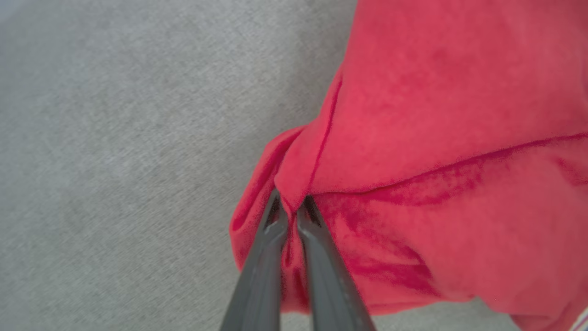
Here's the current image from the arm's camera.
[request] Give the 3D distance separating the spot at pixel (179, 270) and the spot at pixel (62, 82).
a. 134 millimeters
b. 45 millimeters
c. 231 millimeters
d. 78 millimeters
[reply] a
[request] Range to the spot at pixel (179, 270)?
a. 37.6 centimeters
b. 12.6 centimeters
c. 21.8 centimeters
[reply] b
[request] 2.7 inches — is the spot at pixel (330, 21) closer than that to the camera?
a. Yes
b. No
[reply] b
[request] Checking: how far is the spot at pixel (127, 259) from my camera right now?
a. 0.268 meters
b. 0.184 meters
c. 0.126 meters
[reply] c
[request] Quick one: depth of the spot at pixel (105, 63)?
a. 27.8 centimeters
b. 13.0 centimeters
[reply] b
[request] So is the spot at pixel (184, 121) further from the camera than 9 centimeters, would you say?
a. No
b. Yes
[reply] b
